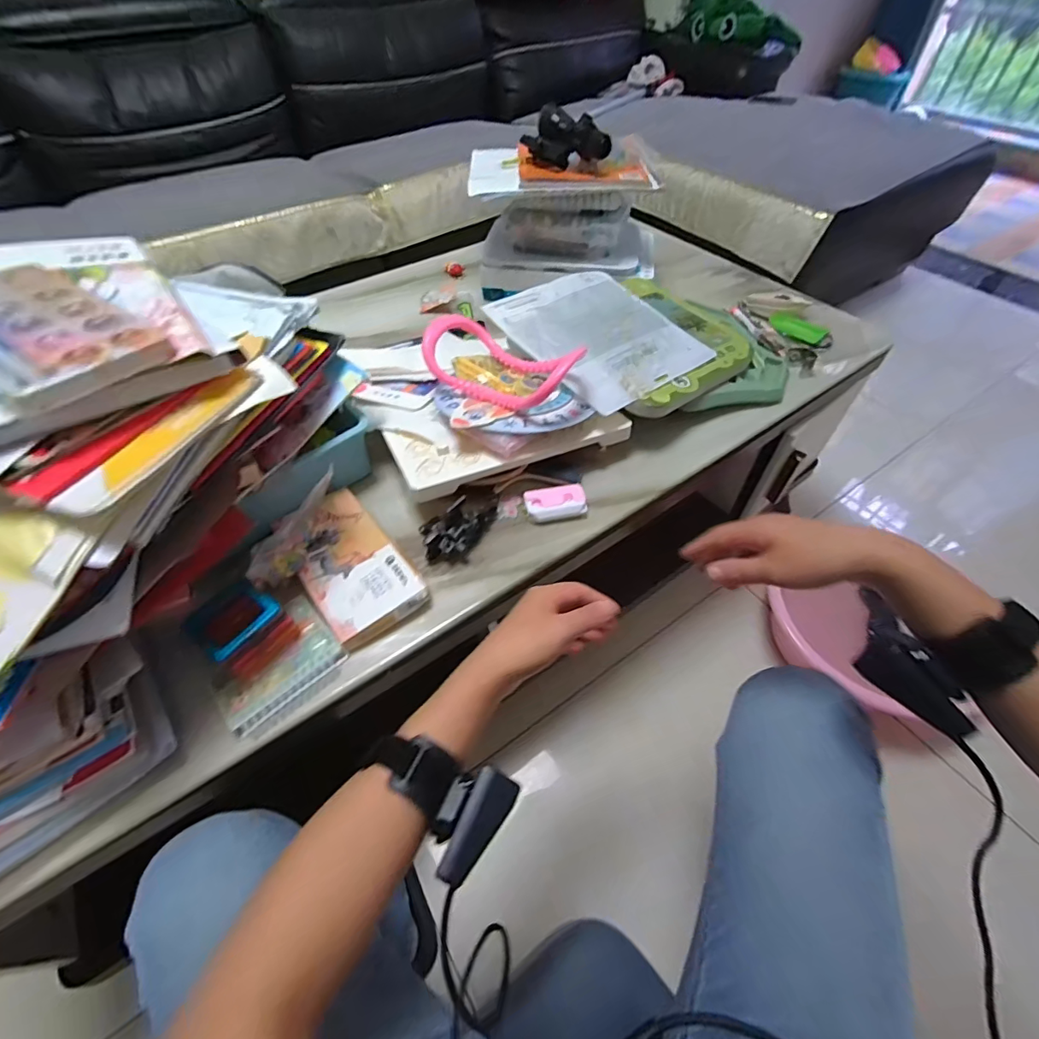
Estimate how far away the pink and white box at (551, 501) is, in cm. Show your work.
Endpoints: (524, 509), (586, 499)
Physical size ≈ 7.3 cm
Apparent size = sqrt((586 - 524)^2 + (509 - 499)^2) = 63 px
Focal length ≈ 480 px
Depth = focal length * physical size / apparent size = 480 * 7.3 / 63 = 55.6 cm
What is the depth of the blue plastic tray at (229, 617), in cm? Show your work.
Endpoints: (200, 648), (268, 594)
Physical size ≈ 7.6 cm
Apparent size = sqrt((268 - 200)^2 + (648 - 594)^2) = 87 px
Depth = focal length * physical size / apparent size = 480 * 7.6 / 87 = 41.9 cm
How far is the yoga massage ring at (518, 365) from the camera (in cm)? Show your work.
Endpoints: (422, 335), (568, 373)
Physical size ≈ 18.0 cm
Apparent size = sqrt((568 - 422)^2 + (373 - 335)^2) = 151 px
Depth = focal length * physical size / apparent size = 480 * 18.0 / 151 = 57.2 cm
